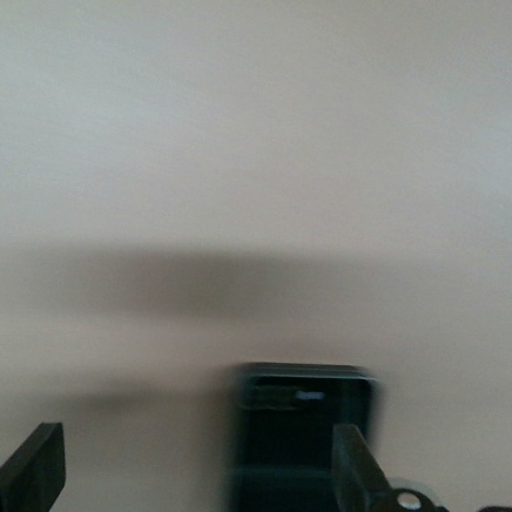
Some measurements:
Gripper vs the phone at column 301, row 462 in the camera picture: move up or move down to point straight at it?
Down.
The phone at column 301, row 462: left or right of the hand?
Right.
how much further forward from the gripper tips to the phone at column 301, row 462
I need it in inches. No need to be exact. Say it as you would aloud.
Two inches.
